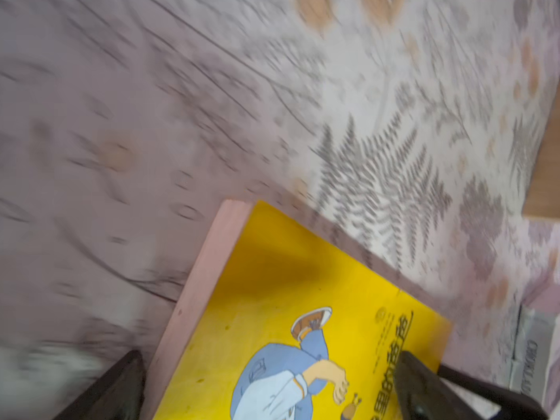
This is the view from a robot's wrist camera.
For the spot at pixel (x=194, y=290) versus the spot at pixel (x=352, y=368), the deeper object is the spot at pixel (x=352, y=368).
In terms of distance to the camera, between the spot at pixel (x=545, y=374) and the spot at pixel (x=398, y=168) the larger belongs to the spot at pixel (x=545, y=374).
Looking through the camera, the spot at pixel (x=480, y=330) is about 311 mm away.
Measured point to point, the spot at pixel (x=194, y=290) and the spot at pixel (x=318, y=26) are 123 mm apart.
